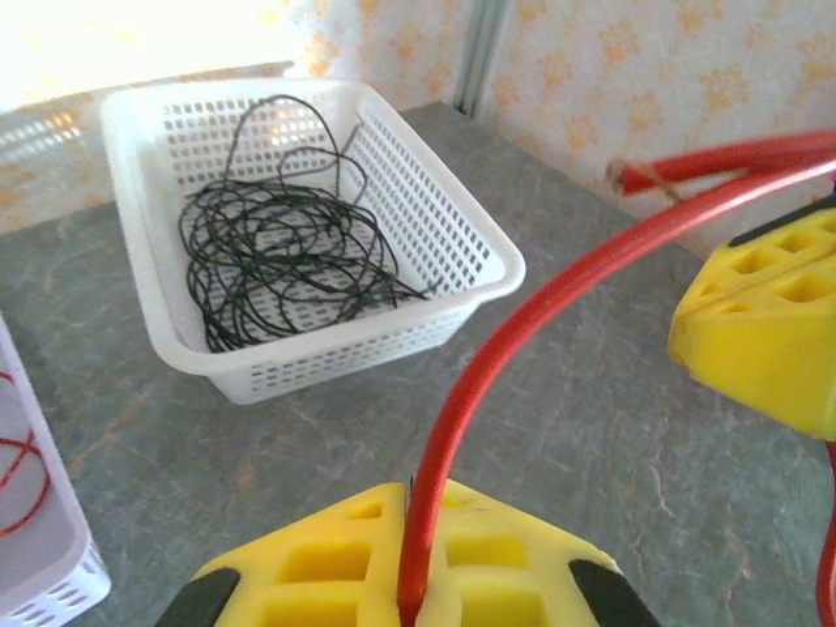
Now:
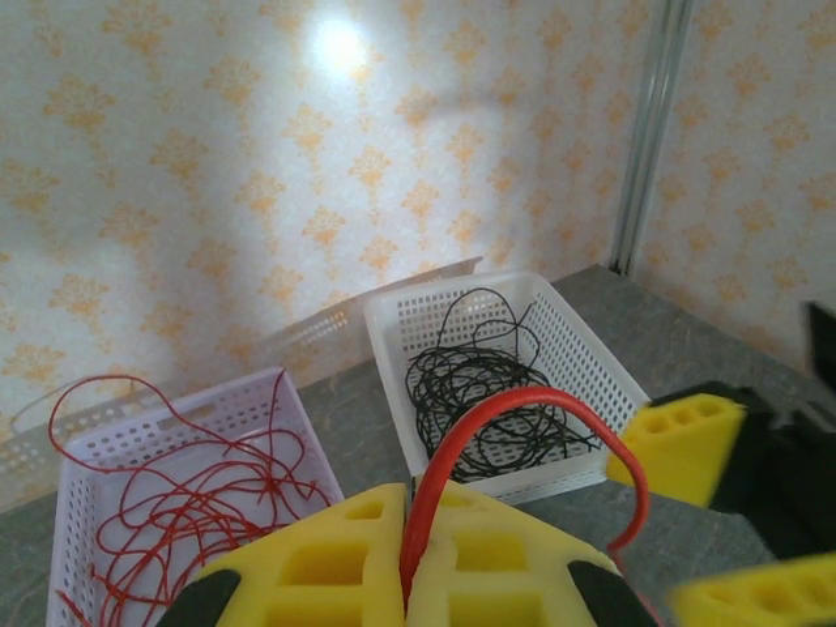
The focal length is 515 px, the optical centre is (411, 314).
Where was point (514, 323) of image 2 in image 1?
[335, 153]
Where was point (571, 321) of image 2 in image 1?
[408, 142]
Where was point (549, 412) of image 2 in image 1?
[376, 261]
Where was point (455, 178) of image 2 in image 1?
out of view
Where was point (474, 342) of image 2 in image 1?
[281, 178]
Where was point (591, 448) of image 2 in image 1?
[426, 302]
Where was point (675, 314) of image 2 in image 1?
[524, 159]
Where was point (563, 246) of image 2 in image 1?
[401, 68]
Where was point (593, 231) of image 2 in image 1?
[437, 55]
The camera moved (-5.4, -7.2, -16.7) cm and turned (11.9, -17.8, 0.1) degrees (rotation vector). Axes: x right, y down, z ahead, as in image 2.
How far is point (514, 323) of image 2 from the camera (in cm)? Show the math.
In image 1: (335, 153)
Lens distortion: small
Corrected for the turn = (335, 153) rotated by (-11.9, 17.8, -0.1) degrees = (497, 265)
Parallax in y = 265 - 323 = -58 px
Pixels from centre = 265 - 314 = -49 px
Depth = (focal length * move down - pixels from centre * move ahead) / parallax = (515 * (-7.2) - (-49) * (-16.7)) / (-58) = (-3708 - 818.3) / (-58) = -4526.3 / (-58) = 78.0 cm
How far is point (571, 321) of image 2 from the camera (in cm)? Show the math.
In image 1: (408, 142)
Lens distortion: small
Corrected for the turn = (408, 142) rotated by (-11.9, 17.8, -0.1) degrees = (570, 250)
Parallax in y = 250 - 321 = -71 px
Pixels from centre = 250 - 314 = -64 px
Depth = (focal length * move down - pixels from centre * move ahead) / parallax = (515 * (-7.2) - (-64) * (-16.7)) / (-71) = (-3708 - 1068.8) / (-71) = -4776.8 / (-71) = 67.3 cm
